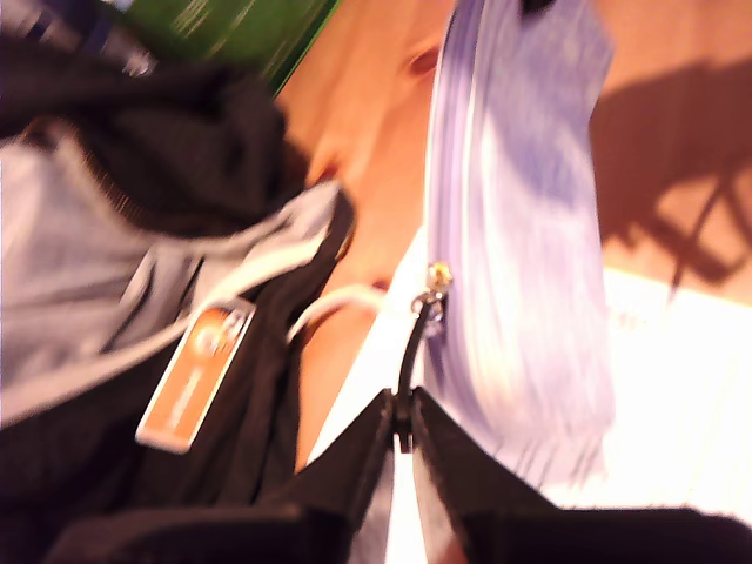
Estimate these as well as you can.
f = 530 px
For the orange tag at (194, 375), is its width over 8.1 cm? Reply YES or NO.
NO
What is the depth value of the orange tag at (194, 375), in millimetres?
approx. 345 mm
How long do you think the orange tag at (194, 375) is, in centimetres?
approx. 10.3 cm
